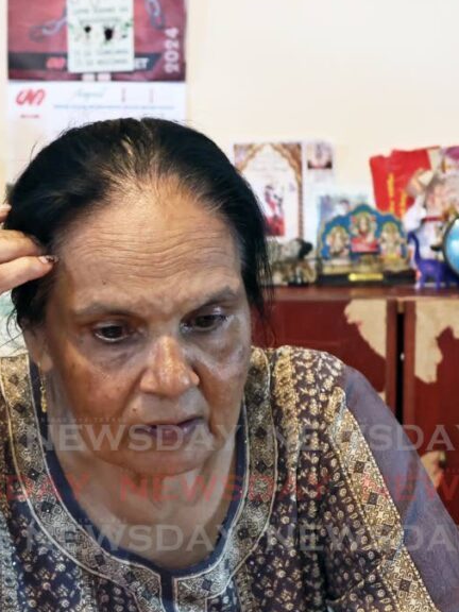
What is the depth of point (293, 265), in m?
2.189
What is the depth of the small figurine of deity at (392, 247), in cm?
226.8
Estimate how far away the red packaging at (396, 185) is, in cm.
232.4
